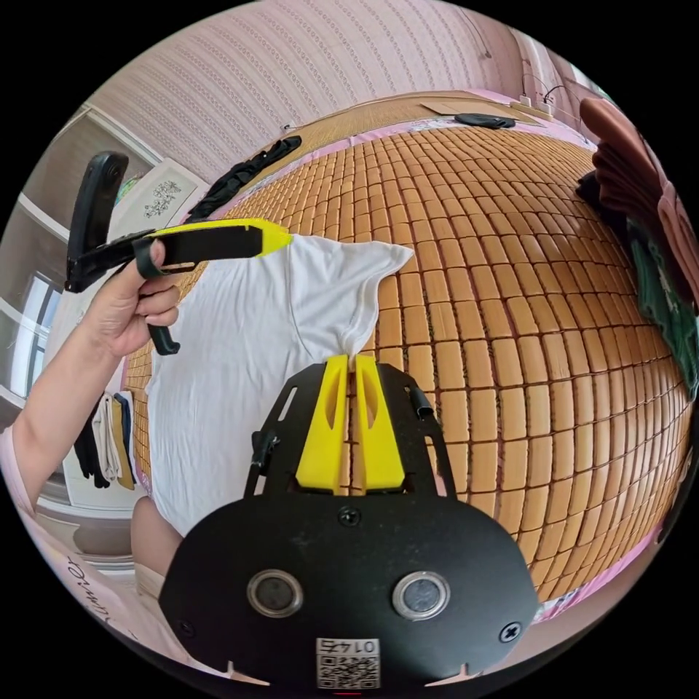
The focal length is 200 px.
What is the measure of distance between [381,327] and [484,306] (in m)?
0.091

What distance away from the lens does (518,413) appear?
0.372 ft

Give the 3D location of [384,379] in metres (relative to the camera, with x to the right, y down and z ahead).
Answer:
(0.016, 0.011, 0.097)

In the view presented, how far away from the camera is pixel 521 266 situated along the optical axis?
0.459 feet

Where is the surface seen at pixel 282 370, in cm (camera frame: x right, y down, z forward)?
(-7.1, 1.4, 20.5)

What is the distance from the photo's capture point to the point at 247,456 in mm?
192

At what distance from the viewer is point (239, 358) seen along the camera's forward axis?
238mm

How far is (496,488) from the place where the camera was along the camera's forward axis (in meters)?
0.104

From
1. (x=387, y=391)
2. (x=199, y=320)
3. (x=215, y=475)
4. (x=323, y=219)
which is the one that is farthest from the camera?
(x=199, y=320)

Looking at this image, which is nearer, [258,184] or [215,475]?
[215,475]

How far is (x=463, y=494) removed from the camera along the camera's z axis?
113 millimetres

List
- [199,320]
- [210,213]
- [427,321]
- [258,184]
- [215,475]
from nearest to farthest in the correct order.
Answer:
[427,321], [215,475], [199,320], [258,184], [210,213]

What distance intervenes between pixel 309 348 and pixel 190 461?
266mm

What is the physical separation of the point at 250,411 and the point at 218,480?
112mm

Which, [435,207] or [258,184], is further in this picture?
[258,184]

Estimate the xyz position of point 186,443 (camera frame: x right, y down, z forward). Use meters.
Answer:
(-0.257, 0.135, 0.241)

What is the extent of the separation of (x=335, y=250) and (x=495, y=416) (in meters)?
0.231

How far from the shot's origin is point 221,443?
8.32 inches

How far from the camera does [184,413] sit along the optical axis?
0.260 metres

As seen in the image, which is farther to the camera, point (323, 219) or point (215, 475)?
point (323, 219)

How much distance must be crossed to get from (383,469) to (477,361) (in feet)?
0.386

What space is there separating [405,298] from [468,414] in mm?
111

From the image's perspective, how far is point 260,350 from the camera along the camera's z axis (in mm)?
227
